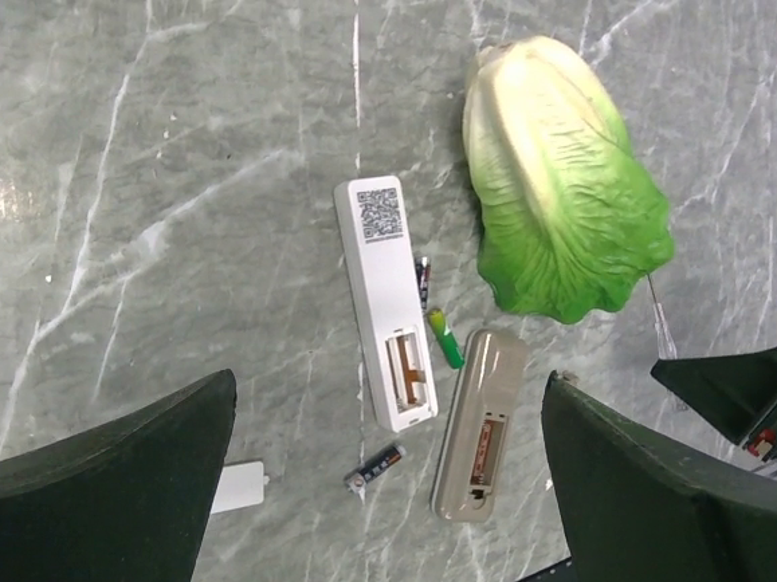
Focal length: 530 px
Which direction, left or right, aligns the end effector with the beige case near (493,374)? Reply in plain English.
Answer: Right.
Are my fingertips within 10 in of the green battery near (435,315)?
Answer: yes
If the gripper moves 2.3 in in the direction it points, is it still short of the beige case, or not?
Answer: yes
